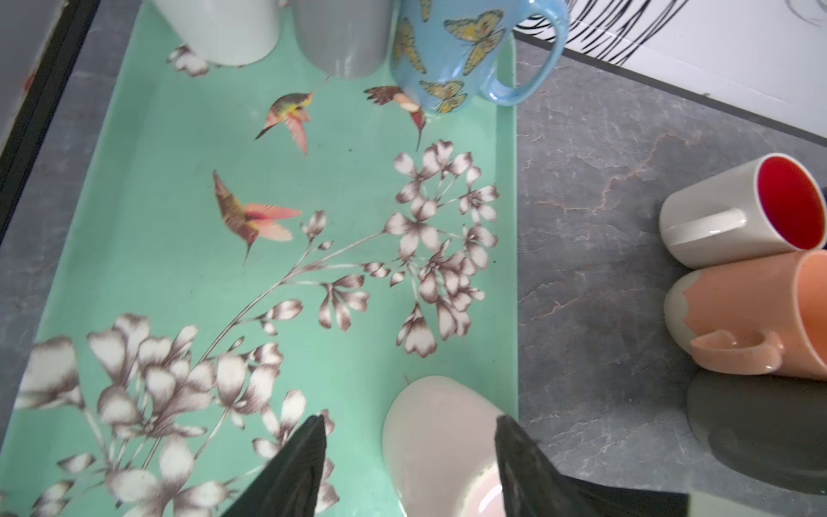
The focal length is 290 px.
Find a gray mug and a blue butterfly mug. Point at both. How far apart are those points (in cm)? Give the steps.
Gray mug: at (343, 29), depth: about 21.7 cm
Blue butterfly mug: at (449, 38), depth: about 20.1 cm
Difference across the image: about 8.0 cm
Depth difference = 21.7 - 20.1 = 1.6 cm
Straight-line distance = sqrt(difference across the image^2 + depth difference^2) = sqrt(8.0^2 + 1.6^2) = 8.2 cm
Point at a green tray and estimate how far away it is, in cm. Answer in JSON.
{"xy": [153, 261], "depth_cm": 19.6}
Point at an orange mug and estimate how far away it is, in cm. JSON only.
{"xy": [745, 313], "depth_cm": 22.3}
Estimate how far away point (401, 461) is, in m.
0.173
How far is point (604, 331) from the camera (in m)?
0.273
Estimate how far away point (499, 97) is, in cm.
26.5
